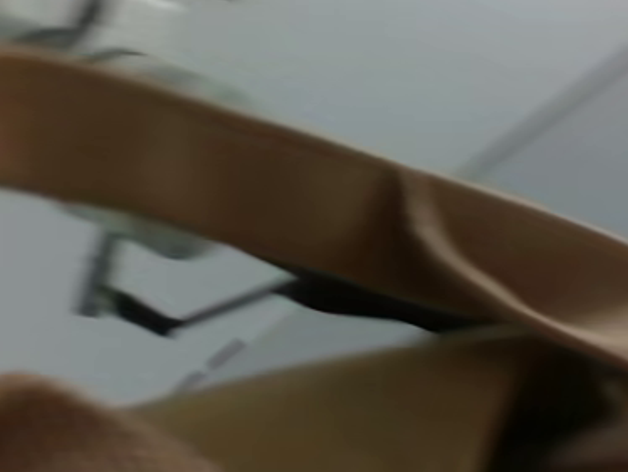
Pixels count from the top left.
- the spot at (612, 182) z-depth: 92.1 centimetres
- the spot at (460, 165) z-depth: 102.5 centimetres
- the spot at (558, 71) z-depth: 103.7 centimetres
- the spot at (276, 101) z-depth: 91.5 centimetres
- the spot at (570, 26) z-depth: 102.5 centimetres
- the spot at (544, 133) z-depth: 102.2 centimetres
- straight-line distance the spot at (460, 165) to the spot at (570, 26): 17.7 centimetres
- sensor-to-spot at (215, 272) distance: 94.6 centimetres
